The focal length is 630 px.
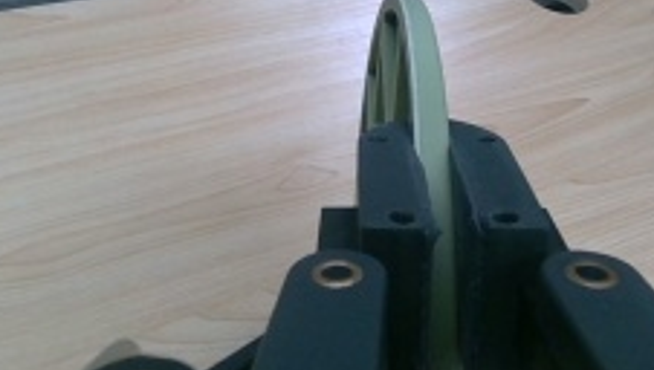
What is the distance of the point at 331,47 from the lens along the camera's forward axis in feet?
1.257

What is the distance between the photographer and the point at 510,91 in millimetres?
371

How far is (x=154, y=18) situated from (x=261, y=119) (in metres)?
0.109

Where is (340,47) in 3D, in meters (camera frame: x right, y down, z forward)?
(0.008, -0.085, 0.384)

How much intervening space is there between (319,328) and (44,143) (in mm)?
286

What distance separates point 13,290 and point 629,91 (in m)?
0.354

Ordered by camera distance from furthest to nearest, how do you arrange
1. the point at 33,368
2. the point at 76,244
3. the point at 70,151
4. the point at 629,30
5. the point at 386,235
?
1. the point at 629,30
2. the point at 70,151
3. the point at 76,244
4. the point at 33,368
5. the point at 386,235

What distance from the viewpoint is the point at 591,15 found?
1.437 feet

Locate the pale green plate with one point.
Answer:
[412, 82]

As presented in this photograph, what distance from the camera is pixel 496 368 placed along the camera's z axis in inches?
3.25

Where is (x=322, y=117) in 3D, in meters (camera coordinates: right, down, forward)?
(-0.002, -0.037, 0.343)

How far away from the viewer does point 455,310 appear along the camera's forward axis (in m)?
0.088

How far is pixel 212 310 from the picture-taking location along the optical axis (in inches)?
10.29

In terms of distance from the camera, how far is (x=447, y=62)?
386mm

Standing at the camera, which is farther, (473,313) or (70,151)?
(70,151)

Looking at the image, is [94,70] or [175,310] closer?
[175,310]

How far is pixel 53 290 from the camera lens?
10.31 inches

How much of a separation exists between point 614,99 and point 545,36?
68 mm
